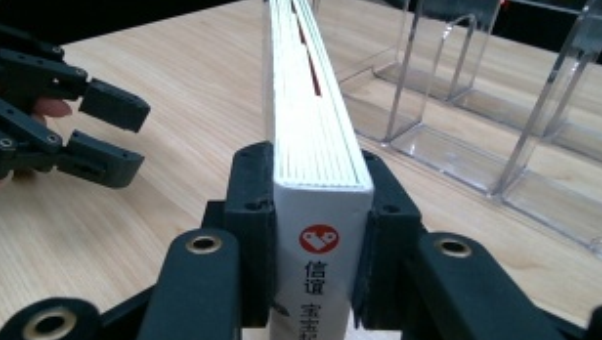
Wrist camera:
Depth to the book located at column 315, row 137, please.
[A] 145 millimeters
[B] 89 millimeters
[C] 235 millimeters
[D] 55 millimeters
[B]
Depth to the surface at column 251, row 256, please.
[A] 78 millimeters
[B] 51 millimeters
[A]
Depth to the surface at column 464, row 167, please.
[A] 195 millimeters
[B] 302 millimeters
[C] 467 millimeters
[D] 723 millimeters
[B]
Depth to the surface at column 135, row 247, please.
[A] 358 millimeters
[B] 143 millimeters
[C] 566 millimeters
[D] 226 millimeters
[D]
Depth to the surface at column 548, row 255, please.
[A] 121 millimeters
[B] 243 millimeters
[B]
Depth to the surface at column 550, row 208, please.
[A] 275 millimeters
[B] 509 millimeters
[A]
